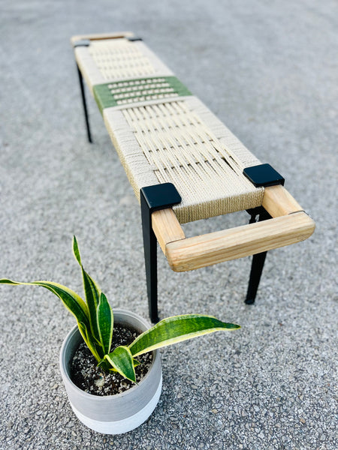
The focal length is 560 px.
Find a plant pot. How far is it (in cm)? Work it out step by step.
Pixel: (117, 404)
Opposite edges: (114, 311), (120, 433)
Size in the image = √((120 - 114)² + (433 - 311)²) = 122 px
Physical size ≈ 28.8 cm
Depth = focal length × physical size / size in the image = 560 × 28.8 / 122 = 132.2 cm
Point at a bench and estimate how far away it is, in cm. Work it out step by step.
Pixel: (184, 163)
Opposite edges: (87, 37), (261, 273)
Size in the image = √((261 - 87)² + (273 - 37)²) = 293 px
Physical size ≈ 79.5 cm
Depth = focal length × physical size / size in the image = 560 × 79.5 / 293 = 151.9 cm
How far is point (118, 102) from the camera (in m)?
1.79
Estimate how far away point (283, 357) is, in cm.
157.0
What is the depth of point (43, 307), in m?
1.72
